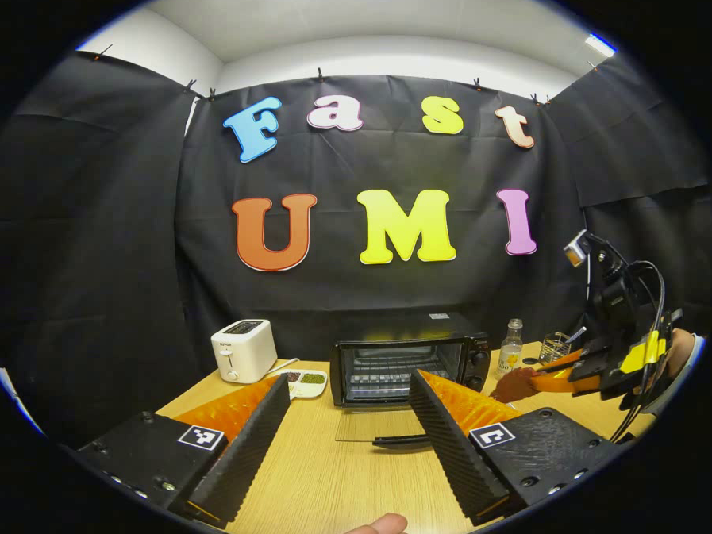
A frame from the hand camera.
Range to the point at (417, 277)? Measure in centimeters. around 82.2 centimeters
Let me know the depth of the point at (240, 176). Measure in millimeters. around 826 millimeters
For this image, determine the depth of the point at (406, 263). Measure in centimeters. around 82.2 centimeters
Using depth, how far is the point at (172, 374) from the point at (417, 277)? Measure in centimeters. around 94.5 centimeters
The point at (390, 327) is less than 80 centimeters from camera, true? yes
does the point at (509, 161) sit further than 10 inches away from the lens yes
